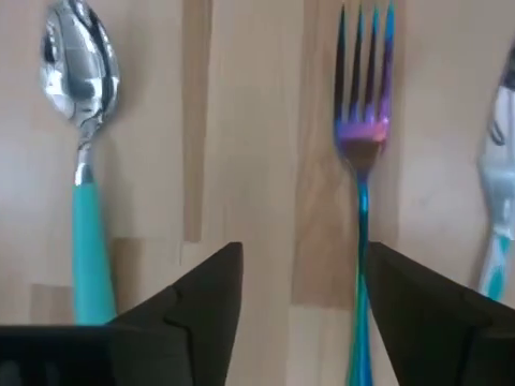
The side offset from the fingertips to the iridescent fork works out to 0.031 meters right.
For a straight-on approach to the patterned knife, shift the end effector 0.093 meters right and 0.017 meters up.
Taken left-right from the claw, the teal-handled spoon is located 0.095 meters left.
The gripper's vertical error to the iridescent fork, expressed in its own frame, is 0.024 meters up.
